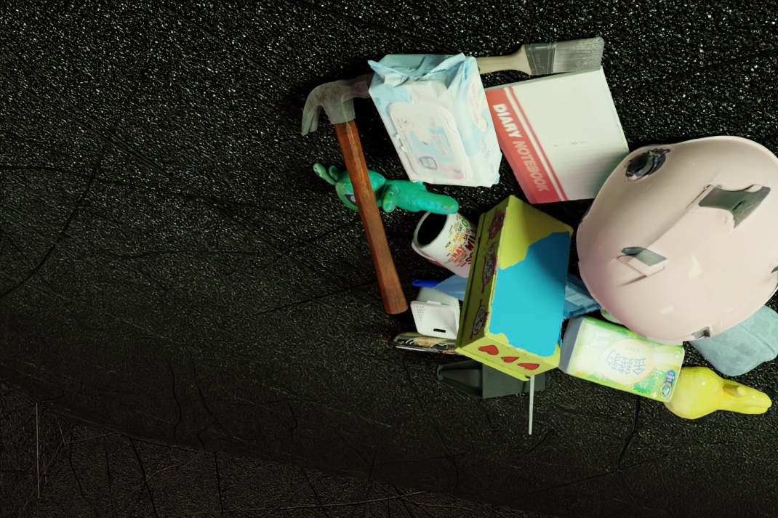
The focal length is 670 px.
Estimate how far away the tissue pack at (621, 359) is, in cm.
117.3
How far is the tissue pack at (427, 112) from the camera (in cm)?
74.6
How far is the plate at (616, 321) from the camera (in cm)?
97.6
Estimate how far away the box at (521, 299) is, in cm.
89.9
